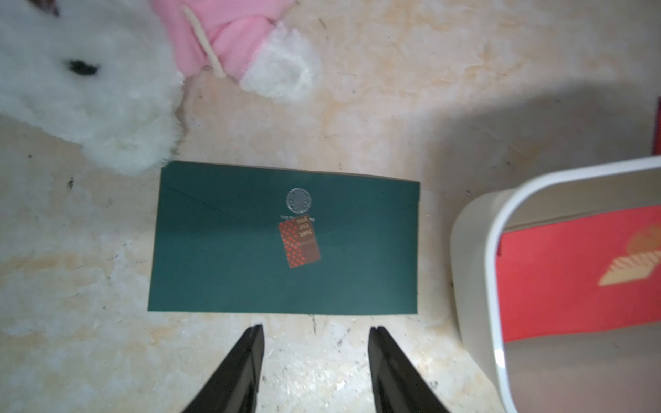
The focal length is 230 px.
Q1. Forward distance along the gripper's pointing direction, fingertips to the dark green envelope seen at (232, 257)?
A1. 9 cm

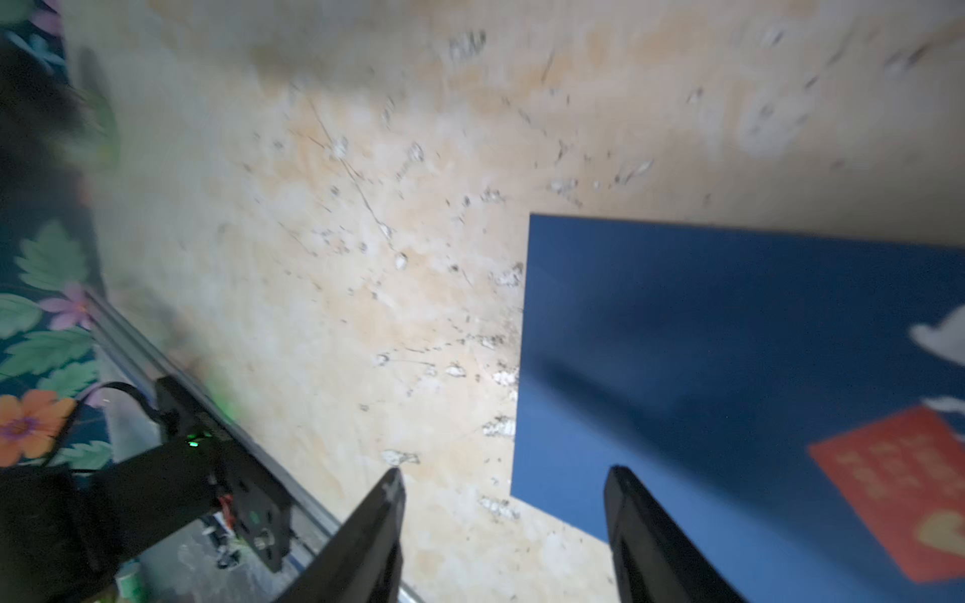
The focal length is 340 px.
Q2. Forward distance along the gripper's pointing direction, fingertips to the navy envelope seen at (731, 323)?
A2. 2 cm

